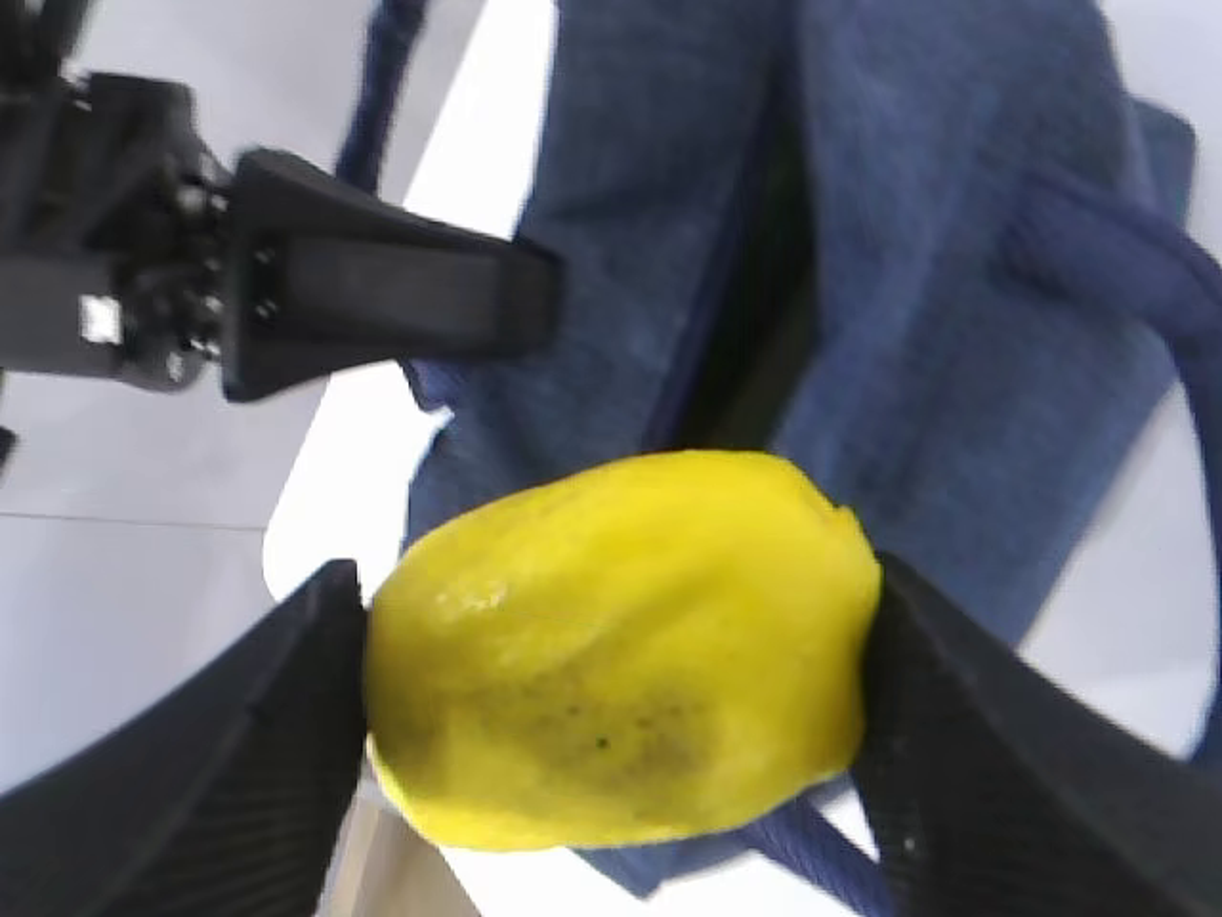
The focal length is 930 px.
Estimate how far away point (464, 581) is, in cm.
10.4
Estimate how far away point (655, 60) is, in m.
0.17
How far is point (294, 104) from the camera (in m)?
0.70
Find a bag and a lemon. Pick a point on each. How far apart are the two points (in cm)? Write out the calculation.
Bag: pixel (900, 285), depth: about 17.4 cm
Lemon: pixel (623, 650), depth: about 10.0 cm
Offset across the image: about 7.2 cm
Depth offset = 17.4 - 10.0 = 7.4 cm
Straight-line distance = sqrt(offset across the image^2 + depth offset^2) = sqrt(7.2^2 + 7.4^2) = 10.3 cm
